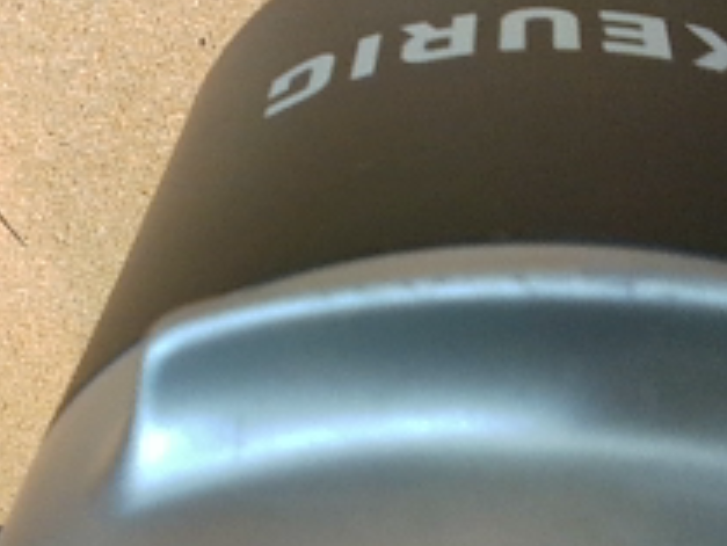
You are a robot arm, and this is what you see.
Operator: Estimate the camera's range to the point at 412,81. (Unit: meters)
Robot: Roughly 0.110 m.
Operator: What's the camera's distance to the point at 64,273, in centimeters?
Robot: The camera is 46.3 cm from the point at 64,273.
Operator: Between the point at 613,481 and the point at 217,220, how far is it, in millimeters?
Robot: I get 52 mm.
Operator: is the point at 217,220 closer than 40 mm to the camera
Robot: no
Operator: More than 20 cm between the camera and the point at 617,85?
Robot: no
